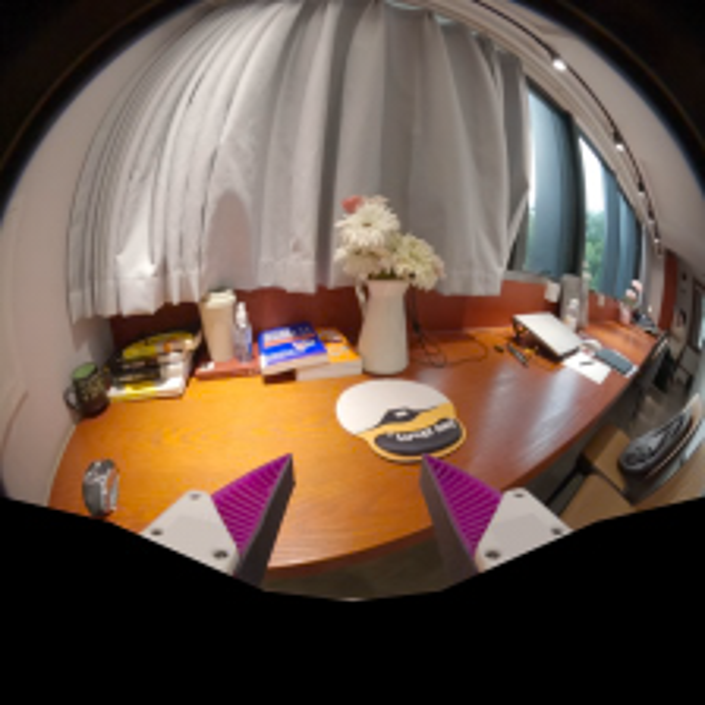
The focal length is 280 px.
[INFO] dist the dark mouse at (404,439) to the spot at (542,247): 1313mm
[INFO] dist the spot at (527,366) to the spot at (215,190): 917mm
[INFO] dist the spot at (564,221) to the spot at (291,382): 1675mm
[INFO] dist the spot at (372,542) to the spot at (287,190): 715mm
